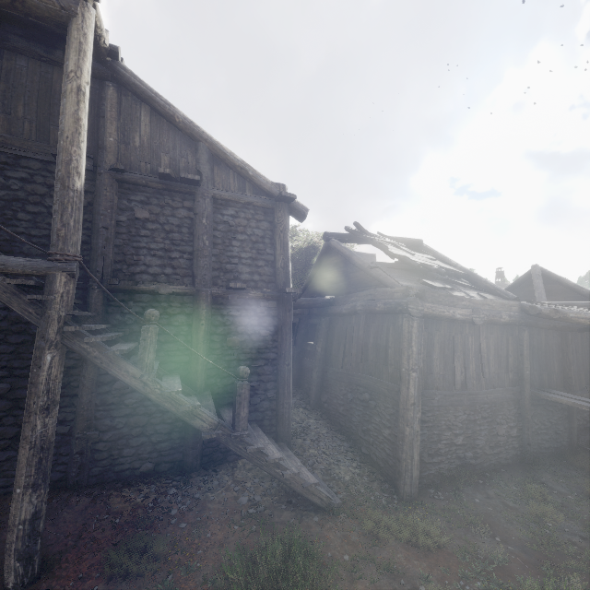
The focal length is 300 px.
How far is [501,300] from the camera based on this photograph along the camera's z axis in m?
9.96

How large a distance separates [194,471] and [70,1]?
10456mm

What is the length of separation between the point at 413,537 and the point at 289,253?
7.46m

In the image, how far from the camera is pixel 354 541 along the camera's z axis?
237 inches

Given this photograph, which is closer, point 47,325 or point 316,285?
point 47,325

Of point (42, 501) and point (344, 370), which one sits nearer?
point (42, 501)

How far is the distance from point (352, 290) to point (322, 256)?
2.79m

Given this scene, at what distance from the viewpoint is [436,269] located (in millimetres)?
10344

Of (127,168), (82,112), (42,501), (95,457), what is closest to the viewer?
(42,501)

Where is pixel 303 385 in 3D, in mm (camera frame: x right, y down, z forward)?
(402, 4167, 13539)

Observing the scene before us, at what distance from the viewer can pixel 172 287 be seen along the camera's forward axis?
785 cm

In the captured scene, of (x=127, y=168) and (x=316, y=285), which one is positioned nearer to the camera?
(x=127, y=168)

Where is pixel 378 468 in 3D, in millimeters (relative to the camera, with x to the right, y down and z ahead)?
(2371, 4938, 8383)

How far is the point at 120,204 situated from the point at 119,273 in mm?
1814

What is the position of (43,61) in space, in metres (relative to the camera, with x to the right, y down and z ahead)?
(-6.10, -5.67, 7.16)

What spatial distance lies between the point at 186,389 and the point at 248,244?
4.38m

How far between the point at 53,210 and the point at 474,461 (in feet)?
39.0

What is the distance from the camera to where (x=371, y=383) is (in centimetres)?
924

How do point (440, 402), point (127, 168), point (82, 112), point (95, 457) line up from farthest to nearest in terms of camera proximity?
point (440, 402) → point (127, 168) → point (95, 457) → point (82, 112)

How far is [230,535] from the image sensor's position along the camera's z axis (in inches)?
234

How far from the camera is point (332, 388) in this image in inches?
447

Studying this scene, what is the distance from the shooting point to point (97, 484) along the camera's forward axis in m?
6.84

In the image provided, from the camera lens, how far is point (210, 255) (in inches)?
327
